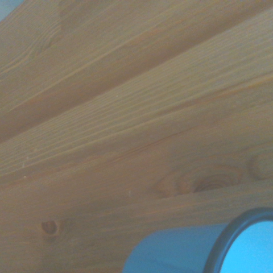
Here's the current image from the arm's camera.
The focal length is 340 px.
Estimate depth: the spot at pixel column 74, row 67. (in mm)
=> 343
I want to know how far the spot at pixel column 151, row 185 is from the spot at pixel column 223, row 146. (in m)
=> 0.065
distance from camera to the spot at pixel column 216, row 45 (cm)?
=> 24.8
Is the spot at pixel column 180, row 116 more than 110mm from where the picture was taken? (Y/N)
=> Y
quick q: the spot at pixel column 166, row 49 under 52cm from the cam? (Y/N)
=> Y
